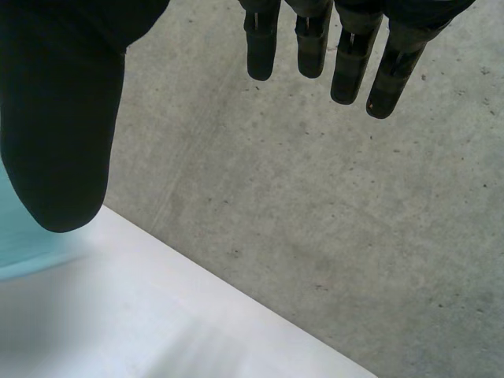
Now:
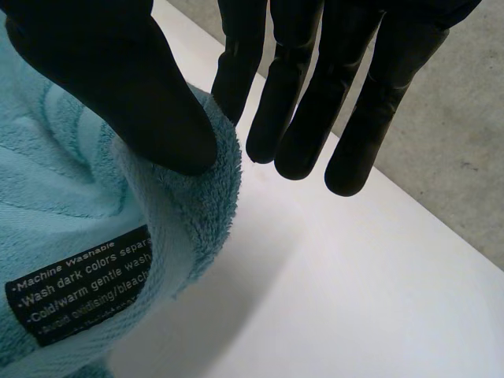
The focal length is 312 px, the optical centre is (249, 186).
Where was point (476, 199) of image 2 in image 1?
[333, 313]
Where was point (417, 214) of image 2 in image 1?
[291, 339]
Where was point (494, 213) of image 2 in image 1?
[349, 322]
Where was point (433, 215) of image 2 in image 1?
[307, 332]
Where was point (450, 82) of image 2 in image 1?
[292, 226]
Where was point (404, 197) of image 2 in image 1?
[279, 323]
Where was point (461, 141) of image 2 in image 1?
[311, 269]
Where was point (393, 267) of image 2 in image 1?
out of view
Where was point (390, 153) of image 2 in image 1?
[262, 285]
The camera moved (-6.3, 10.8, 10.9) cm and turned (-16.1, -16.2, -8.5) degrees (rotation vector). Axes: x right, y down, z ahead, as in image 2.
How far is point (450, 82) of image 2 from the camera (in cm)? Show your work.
In image 1: (292, 226)
Lens distortion: small
With the camera's turn undone = (292, 226) rotated by (16.1, 16.2, 8.5) degrees = (388, 151)
Shift in y = 151 − 82 = 69 px
Pixels from centre = 151 − 186 = -35 px
Depth = (focal length × move down − pixels from centre × move ahead) / shift = (312 × 10.8 − (-35) × 10.9) / 69 = (3369.6 − (-381.5)) / 69 = 3751.1 / 69 = 54.4 cm
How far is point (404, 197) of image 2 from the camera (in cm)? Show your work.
In image 1: (279, 323)
Lens distortion: small
With the camera's turn undone = (279, 323) rotated by (16.1, 16.2, 8.5) degrees = (352, 242)
Shift in x = 352 − 404 = -52 px
Pixels from centre = 352 − 249 = 103 px
Depth = (focal length × move right − pixels from centre × move ahead) / shift = (312 × (-6.3) − 103 × 10.9) / (-52) = (-1965.6 − 1122.7) / (-52) = -3088.3 / (-52) = 59.4 cm
